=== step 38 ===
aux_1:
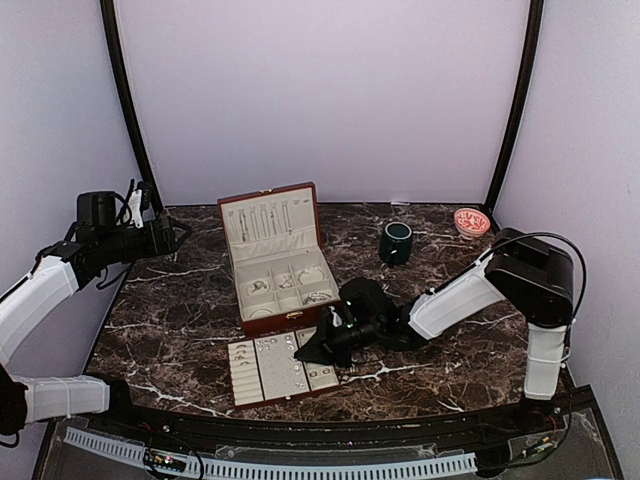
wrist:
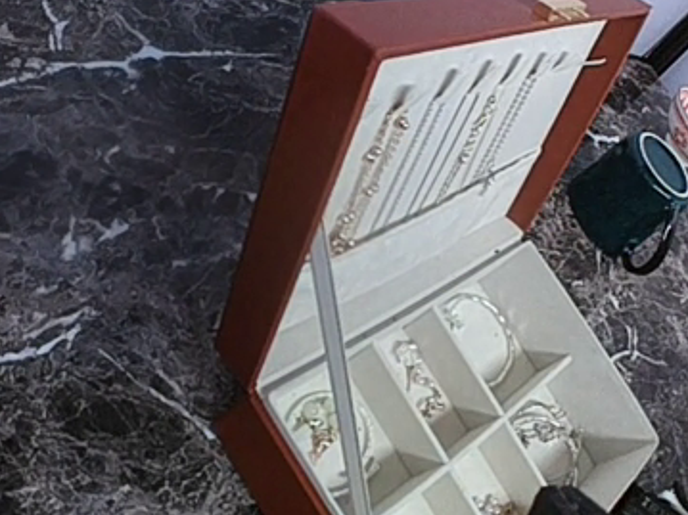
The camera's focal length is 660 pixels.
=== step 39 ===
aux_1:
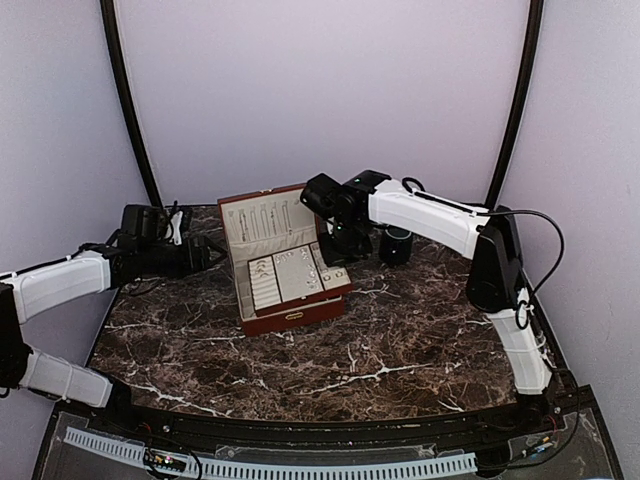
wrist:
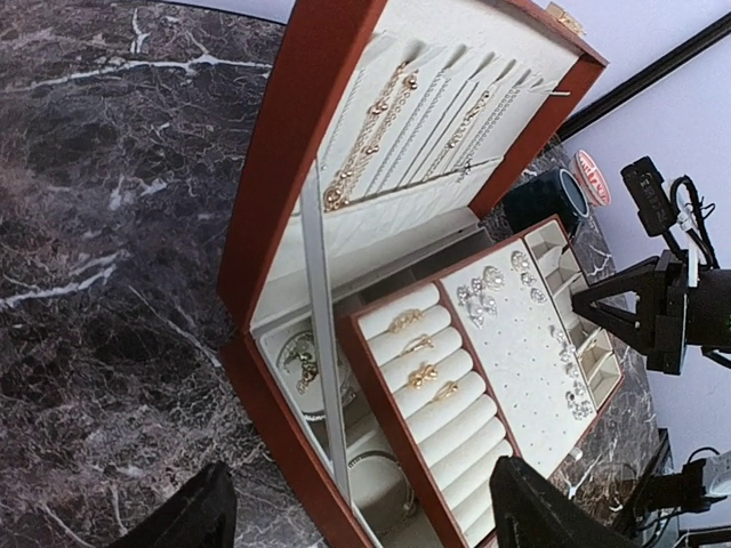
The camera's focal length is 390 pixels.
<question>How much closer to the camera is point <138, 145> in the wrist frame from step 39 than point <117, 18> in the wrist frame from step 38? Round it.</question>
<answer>19 cm</answer>
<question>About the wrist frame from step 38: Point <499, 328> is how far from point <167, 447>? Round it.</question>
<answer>About 24 cm</answer>
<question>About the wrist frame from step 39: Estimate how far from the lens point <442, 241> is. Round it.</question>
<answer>About 28 cm</answer>
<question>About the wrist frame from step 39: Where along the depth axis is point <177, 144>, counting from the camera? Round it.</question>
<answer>About 26 cm</answer>
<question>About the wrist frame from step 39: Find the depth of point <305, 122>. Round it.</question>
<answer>About 10 cm</answer>
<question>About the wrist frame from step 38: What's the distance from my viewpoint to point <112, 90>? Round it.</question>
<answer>About 40 cm</answer>
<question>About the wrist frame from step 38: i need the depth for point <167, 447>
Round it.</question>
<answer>About 31 cm</answer>
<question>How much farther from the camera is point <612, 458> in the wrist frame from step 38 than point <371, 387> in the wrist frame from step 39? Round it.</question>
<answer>22 cm</answer>
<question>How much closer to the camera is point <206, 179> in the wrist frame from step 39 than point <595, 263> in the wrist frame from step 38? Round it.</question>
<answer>29 cm</answer>
